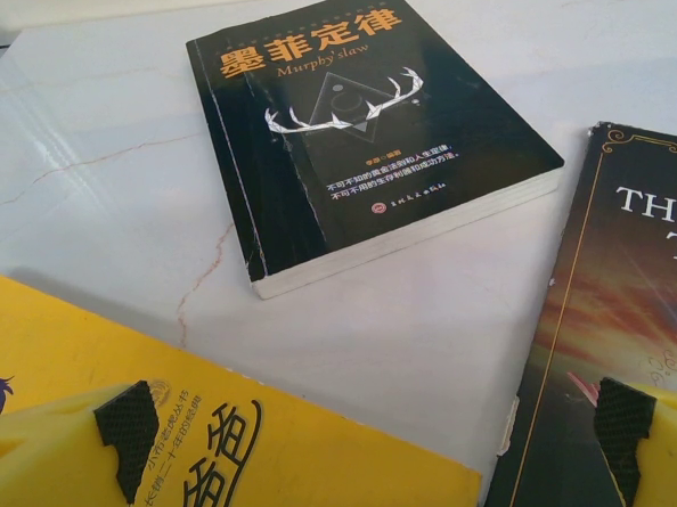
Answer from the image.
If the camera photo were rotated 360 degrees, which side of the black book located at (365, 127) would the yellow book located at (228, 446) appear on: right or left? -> left
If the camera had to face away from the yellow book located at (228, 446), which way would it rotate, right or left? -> right
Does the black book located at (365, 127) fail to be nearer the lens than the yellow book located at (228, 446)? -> yes
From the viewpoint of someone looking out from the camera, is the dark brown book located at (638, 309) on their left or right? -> right
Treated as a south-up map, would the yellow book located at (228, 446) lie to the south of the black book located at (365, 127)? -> no
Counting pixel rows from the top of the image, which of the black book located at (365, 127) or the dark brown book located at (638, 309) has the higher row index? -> the dark brown book
